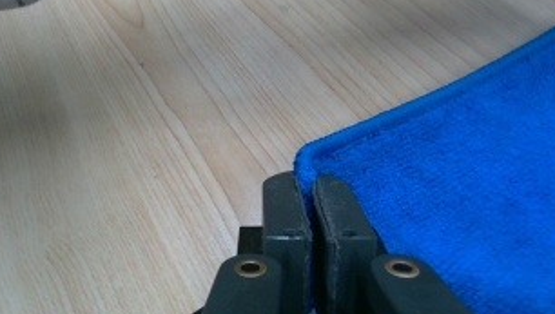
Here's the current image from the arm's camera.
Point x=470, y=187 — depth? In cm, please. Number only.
15.3
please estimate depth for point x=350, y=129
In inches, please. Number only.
6.2
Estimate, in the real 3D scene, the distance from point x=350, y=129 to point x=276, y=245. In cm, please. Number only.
9.1
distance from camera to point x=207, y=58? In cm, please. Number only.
19.6
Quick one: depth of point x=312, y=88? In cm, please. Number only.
18.5
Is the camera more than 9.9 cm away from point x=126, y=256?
Yes
